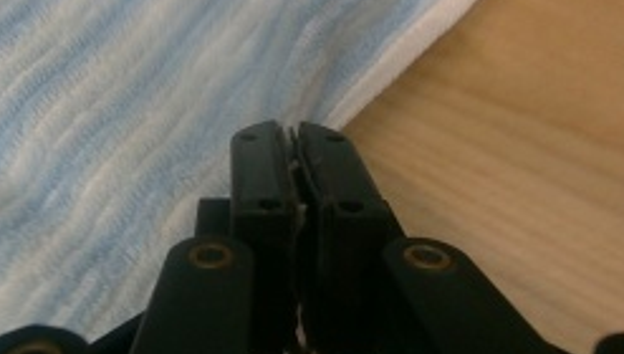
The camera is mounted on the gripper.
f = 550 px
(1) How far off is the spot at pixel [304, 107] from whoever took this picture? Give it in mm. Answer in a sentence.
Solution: The distance between the lens and the spot at pixel [304, 107] is 114 mm.
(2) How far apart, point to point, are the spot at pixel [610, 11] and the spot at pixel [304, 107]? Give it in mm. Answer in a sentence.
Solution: As the crow flies, the spot at pixel [610, 11] to the spot at pixel [304, 107] is 90 mm.
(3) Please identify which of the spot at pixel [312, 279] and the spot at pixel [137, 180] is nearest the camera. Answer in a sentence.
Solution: Looking at the spot at pixel [312, 279] and the spot at pixel [137, 180], the camera sits closer to the spot at pixel [312, 279].
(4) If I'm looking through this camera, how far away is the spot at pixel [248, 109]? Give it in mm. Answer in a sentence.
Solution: Relative to the camera, the spot at pixel [248, 109] sits at a depth of 113 mm.
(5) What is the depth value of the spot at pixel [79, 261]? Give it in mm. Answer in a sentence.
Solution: From where the picture was taken, the spot at pixel [79, 261] is about 96 mm away.
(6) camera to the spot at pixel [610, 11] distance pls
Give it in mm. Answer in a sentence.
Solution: From where the picture was taken, the spot at pixel [610, 11] is about 150 mm away.
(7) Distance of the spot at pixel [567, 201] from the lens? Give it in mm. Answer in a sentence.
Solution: The spot at pixel [567, 201] is at a depth of 133 mm.
